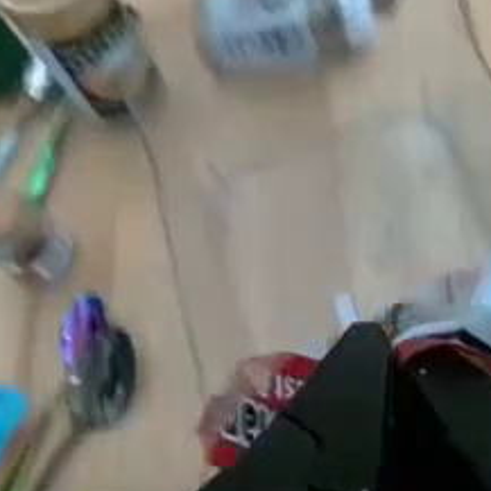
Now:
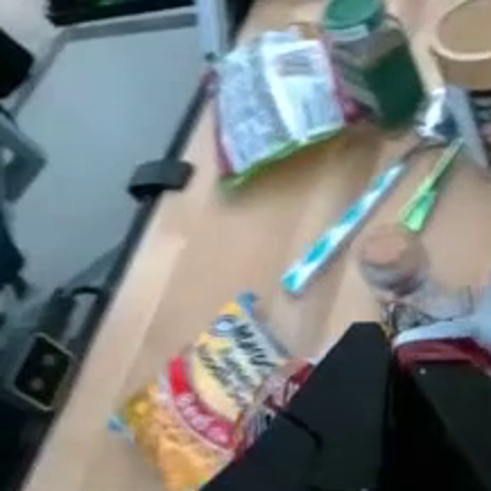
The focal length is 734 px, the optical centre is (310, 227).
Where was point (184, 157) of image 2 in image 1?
out of view
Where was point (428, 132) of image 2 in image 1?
[37, 93]
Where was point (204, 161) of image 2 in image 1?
out of view
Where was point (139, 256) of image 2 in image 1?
out of view
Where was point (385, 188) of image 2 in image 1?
[4, 160]
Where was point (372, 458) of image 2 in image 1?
on the gripper
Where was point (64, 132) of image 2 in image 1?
out of view
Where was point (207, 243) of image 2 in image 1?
out of view
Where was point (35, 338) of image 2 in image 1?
out of view
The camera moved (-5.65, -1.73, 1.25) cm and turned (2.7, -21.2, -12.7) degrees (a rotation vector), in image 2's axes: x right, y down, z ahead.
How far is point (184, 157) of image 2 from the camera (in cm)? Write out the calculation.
In image 1: out of view, so can't triangulate
Depth ≈ 62.0 cm
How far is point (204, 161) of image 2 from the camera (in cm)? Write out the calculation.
In image 1: out of view, so can't triangulate
Depth ≈ 61.0 cm
